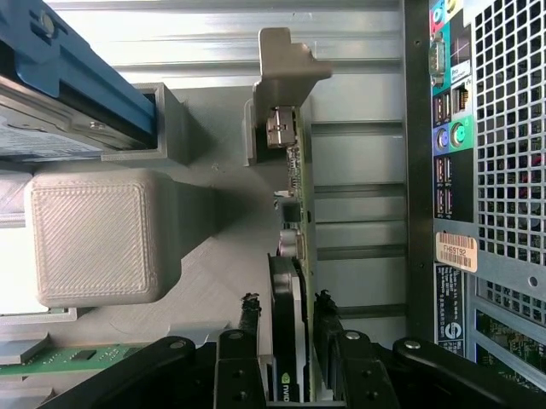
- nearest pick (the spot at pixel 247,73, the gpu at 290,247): the gpu at 290,247
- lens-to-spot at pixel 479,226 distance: 16.0cm
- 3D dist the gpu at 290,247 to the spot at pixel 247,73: 12.6cm
